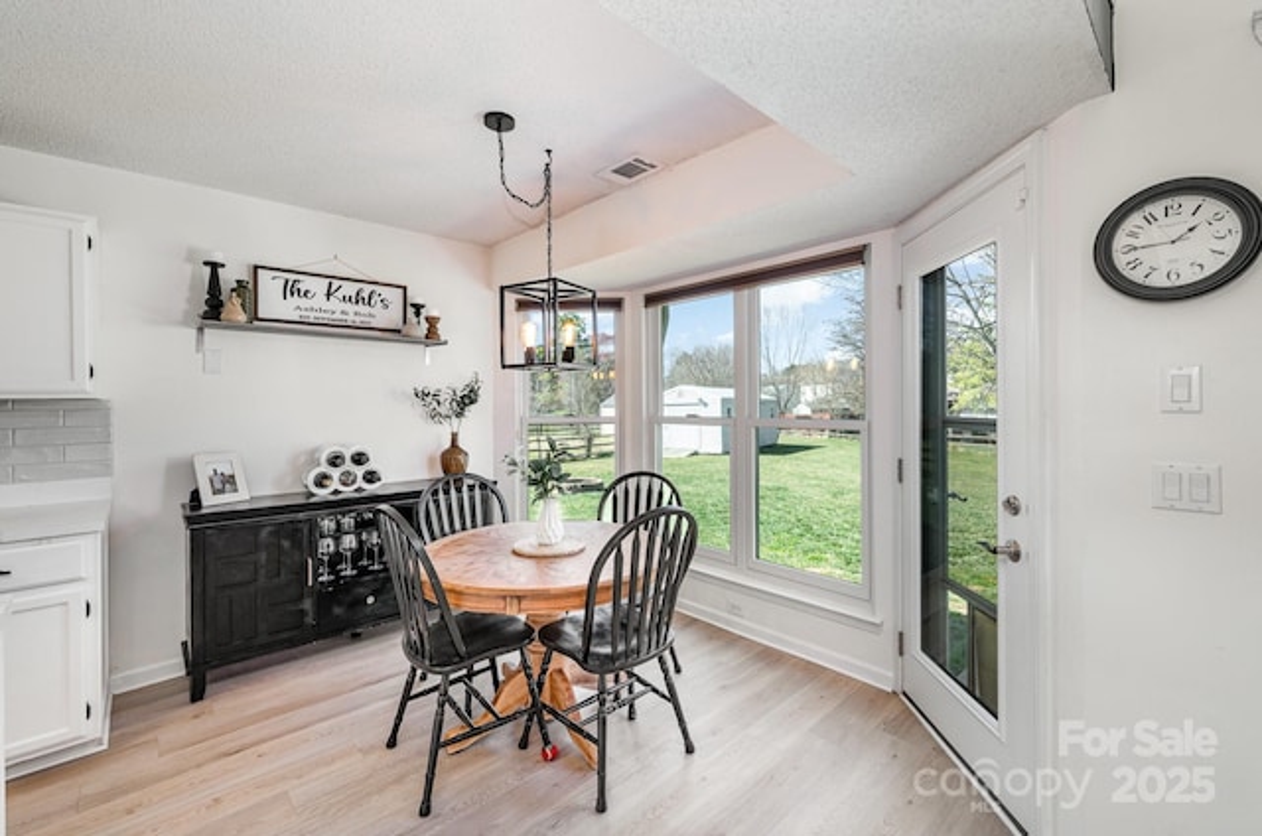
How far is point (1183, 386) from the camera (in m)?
1.38
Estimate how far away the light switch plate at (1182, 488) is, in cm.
137.1
